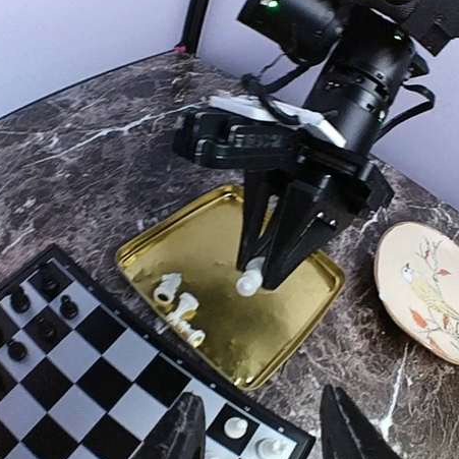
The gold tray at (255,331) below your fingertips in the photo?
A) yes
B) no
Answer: B) no
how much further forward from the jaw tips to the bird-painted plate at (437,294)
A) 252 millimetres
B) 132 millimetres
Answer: A) 252 millimetres
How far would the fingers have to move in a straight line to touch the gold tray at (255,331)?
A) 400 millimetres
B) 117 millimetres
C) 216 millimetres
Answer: C) 216 millimetres
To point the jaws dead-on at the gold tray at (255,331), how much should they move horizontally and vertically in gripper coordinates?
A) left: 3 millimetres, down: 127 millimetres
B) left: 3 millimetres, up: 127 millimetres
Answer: A) left: 3 millimetres, down: 127 millimetres
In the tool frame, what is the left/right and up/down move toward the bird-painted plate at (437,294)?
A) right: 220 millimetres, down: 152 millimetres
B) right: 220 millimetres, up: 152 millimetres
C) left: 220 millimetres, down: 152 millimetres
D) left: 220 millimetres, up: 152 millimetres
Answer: A) right: 220 millimetres, down: 152 millimetres
